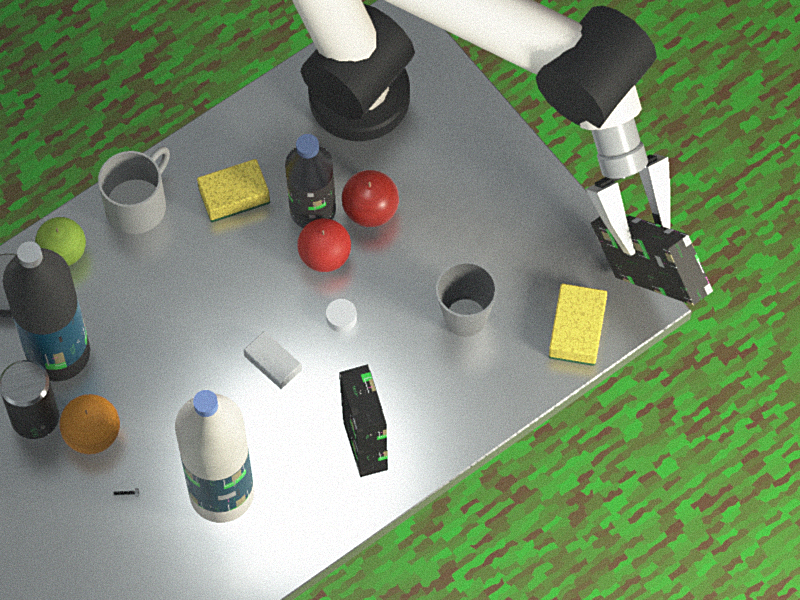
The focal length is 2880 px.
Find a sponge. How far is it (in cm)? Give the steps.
Pixel: (233, 190)
Opposite edges: (203, 200), (264, 180)
Size in the image = sqrt((264 - 203)**2 + (200 - 180)**2) = 64 px
Actual size ~ 8.9 cm
Distance from the camera = focal length * actual size / size in the image = 2880 * 8.9 / 64 = 400.5 cm
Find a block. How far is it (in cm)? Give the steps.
Pixel: (272, 360)
Opposite edges: (252, 341), (293, 378)
Size in the image = sqrt((293 - 252)**2 + (378 - 341)**2) = 55 px
Actual size ~ 7.8 cm
Distance from the camera = focal length * actual size / size in the image = 2880 * 7.8 / 55 = 408.4 cm
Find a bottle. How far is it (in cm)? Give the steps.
Pixel: (46, 311)
Opposite edges: (14, 321), (77, 300)
Size in the image = sqrt((77 - 14)**2 + (321 - 300)**2) = 66 px
Actual size ~ 8.7 cm
Distance from the camera = focal length * actual size / size in the image = 2880 * 8.7 / 66 = 379.6 cm
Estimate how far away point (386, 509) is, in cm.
381.9
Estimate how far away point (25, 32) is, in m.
5.154
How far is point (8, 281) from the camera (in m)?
3.690
